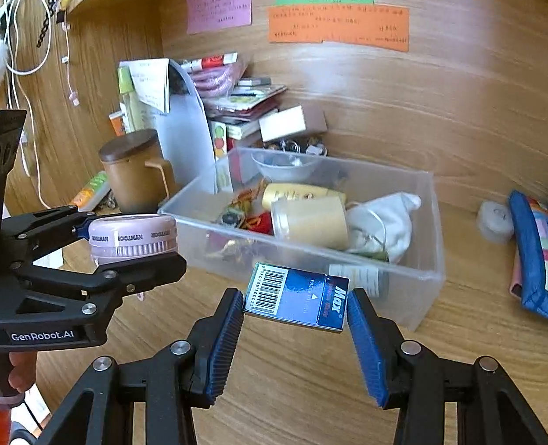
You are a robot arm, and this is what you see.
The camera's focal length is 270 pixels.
[request] Work out how far the small dark blue box at pixel (x=297, y=302) is from the dark bottle at pixel (x=358, y=278). Use cm. Round it. Answer in a sentence.
[reply] The estimated distance from the dark bottle at pixel (x=358, y=278) to the small dark blue box at pixel (x=297, y=302) is 9 centimeters.
[request] Now determine: the dark bottle at pixel (x=358, y=278) or the small dark blue box at pixel (x=297, y=302), which is farther from the camera? Answer in a sentence.
[reply] Ranking the dark bottle at pixel (x=358, y=278) and the small dark blue box at pixel (x=297, y=302) by depth, the farther comes out as the dark bottle.
[request] How far away does the spot at (x=372, y=130) sit from the point where this was shot? Use cm. Round it. Answer in a sentence.
[reply] In this image, the depth of the spot at (x=372, y=130) is roughly 36 centimeters.
